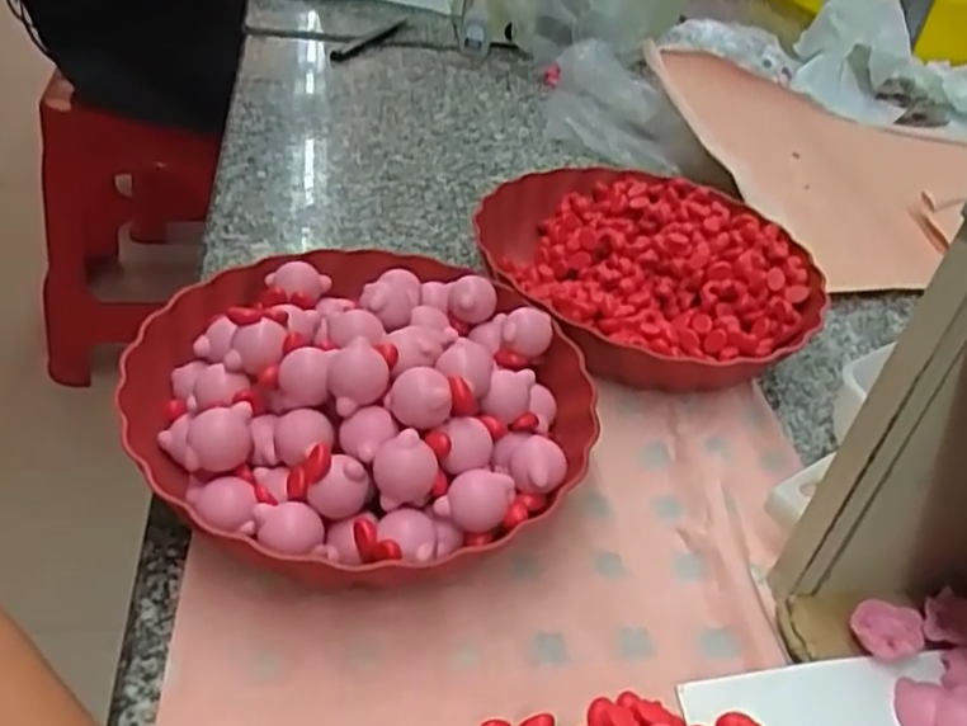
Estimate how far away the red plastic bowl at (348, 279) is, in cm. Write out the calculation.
Edge pixels: (118, 423), (601, 423)
True size ~ 25.9 cm
Apparent size = 601 - 118 = 483 px
Focal length ~ 850 px
Depth = focal length * true size / apparent size = 850 * 25.9 / 483 = 45.6 cm
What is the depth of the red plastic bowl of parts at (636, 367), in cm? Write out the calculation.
Edge pixels: (488, 194), (787, 356)
True size ~ 24.4 cm
Apparent size = sqrt((787 - 488)**2 + (356 - 194)**2) = 340 px
Depth = focal length * true size / apparent size = 850 * 24.4 / 340 = 61.0 cm
